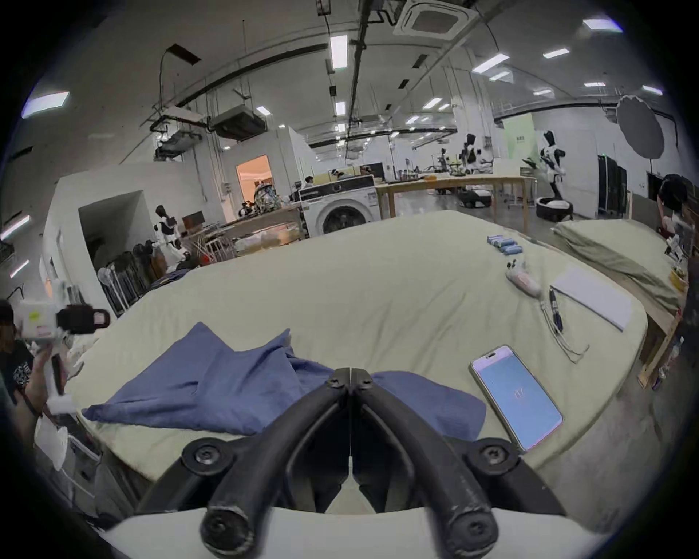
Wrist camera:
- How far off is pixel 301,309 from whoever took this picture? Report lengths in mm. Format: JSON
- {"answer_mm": 487}
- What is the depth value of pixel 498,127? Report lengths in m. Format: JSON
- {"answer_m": 4.213}
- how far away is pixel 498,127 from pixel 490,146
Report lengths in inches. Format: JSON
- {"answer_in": 33.4}
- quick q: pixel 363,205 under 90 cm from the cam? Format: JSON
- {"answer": false}
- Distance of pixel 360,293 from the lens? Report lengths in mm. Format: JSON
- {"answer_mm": 494}
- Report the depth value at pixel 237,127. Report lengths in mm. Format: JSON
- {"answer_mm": 4064}
